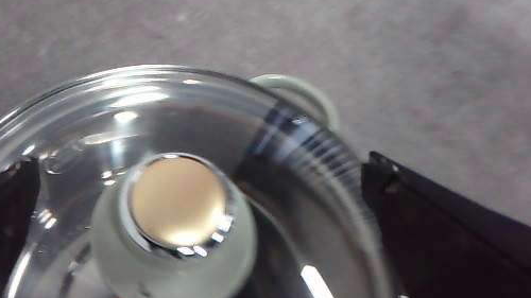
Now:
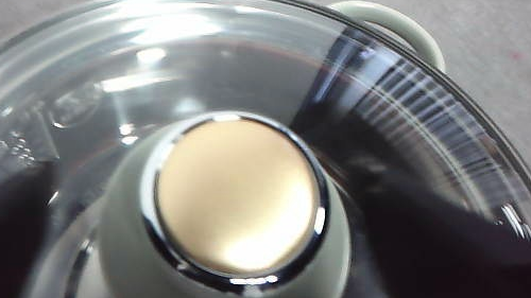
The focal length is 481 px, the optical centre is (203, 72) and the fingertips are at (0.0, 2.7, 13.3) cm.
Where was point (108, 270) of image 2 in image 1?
[98, 258]
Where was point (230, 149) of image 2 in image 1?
[177, 177]
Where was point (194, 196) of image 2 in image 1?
[155, 206]
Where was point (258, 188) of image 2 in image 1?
[194, 200]
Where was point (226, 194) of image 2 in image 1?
[175, 204]
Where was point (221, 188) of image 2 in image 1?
[171, 200]
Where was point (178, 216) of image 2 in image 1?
[143, 214]
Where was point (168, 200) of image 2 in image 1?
[137, 205]
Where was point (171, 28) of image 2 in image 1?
[138, 97]
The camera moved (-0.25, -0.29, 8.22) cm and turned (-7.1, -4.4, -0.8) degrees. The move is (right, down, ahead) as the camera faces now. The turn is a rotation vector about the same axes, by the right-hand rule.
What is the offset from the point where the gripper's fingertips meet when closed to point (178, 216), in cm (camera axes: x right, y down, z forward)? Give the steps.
Match in image 1: (143, 214)
Lens distortion: small
Corrected for the turn = (143, 214) rotated by (7.1, 4.4, 0.8) degrees = (180, 150)
Shift in y = 150 - 216 = -66 px
Pixels from centre = 150 - 72 = 78 px
Depth = (focal length · move down - pixels from centre · move ahead) / shift = (481 · (-0.29) - 78 · 8.22) / (-66) = (-139.49 - 641.16) / (-66) = -780.65 / (-66) = 11.8 cm
Right of the camera = (x - centre x) · depth / focal length = (178 - 203) · 11.8 / 481 = -0.6 cm
Down from the camera = (y - centre y) · depth / focal length = (216 - 72) · 11.8 / 481 = 3.5 cm
Offset = (right, down, depth) - fingertips = (-0.6, 3.5, 11.8) - (0.0, 2.7, 13.3) = (-0.6, 0.8, -1.5) cm
Between the fingers? yes
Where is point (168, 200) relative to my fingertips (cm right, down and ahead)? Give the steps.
Match in image 1: (137, 205)
Lens distortion: small
Corrected for the turn = (137, 205) rotated by (7.1, 4.4, 0.8) degrees = (174, 141)
Shift in y = 141 - 200 = -59 px
Pixels from centre = 141 - 72 = 69 px
Depth = (focal length · move down - pixels from centre · move ahead) / shift = (481 · (-0.29) - 69 · 8.22) / (-59) = (-139.49 - 567.18) / (-59) = -706.67 / (-59) = 12.0 cm
Right of the camera = (x - centre x) · depth / focal length = (168 - 203) · 12.0 / 481 = -0.9 cm
Down from the camera = (y - centre y) · depth / focal length = (200 - 72) · 12.0 / 481 = 3.2 cm
Offset = (right, down, depth) - fingertips = (-0.9, 3.2, 12.0) - (0.0, 2.7, 13.3) = (-0.9, 0.5, -1.3) cm
Between the fingers? yes
